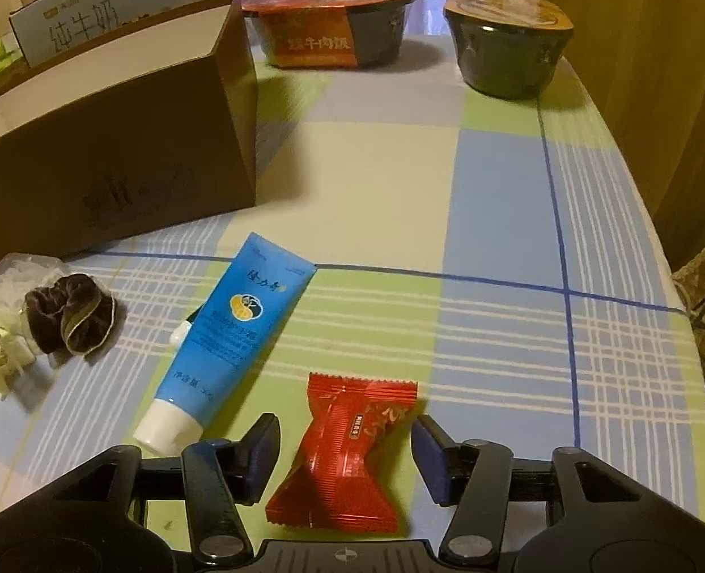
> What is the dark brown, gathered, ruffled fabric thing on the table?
It looks like a hair scrunchie.
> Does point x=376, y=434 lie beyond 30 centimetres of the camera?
nope
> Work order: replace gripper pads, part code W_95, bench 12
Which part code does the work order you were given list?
Part code W_95
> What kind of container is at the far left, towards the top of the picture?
Box
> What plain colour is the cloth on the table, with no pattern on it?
Checked
